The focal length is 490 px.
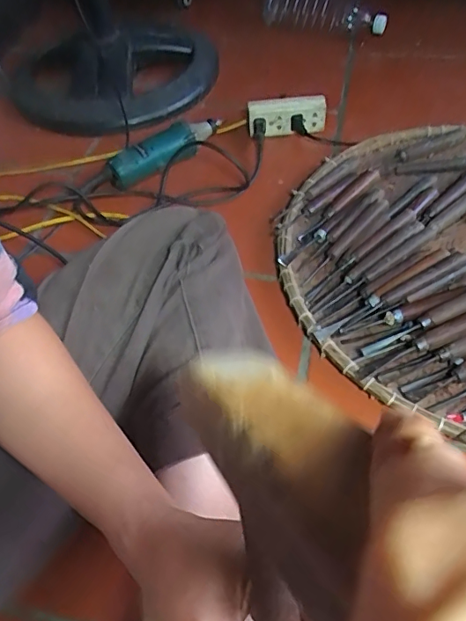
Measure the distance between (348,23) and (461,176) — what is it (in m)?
0.537

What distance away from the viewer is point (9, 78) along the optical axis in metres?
0.953

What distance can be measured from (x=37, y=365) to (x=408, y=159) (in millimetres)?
653

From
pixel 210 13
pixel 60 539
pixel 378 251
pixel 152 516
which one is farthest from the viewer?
pixel 210 13

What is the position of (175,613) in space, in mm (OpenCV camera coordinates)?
(-25, 135, 218)

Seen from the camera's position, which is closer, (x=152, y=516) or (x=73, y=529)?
(x=152, y=516)

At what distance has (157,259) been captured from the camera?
458mm

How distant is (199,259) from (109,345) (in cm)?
11.7

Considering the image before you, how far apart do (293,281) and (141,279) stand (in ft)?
0.744

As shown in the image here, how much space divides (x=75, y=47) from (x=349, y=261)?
70.2cm

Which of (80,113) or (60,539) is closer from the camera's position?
(60,539)

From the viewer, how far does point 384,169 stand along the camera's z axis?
76.9 cm

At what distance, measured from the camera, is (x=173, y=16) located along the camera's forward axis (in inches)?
45.77

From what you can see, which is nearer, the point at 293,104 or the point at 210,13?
the point at 293,104

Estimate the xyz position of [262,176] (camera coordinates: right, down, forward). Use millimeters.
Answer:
(48, -214, 787)

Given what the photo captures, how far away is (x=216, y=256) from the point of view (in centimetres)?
47.8

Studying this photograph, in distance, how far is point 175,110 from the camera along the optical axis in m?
0.902

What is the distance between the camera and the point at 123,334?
0.428 meters

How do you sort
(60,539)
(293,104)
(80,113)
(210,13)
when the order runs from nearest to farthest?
(60,539) → (293,104) → (80,113) → (210,13)

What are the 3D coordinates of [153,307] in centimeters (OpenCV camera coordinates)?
(-7.1, -0.3, 44.1)

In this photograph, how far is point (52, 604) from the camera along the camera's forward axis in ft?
1.383

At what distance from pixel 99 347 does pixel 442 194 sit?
20.16 inches

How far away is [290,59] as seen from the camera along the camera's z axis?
1.148 m
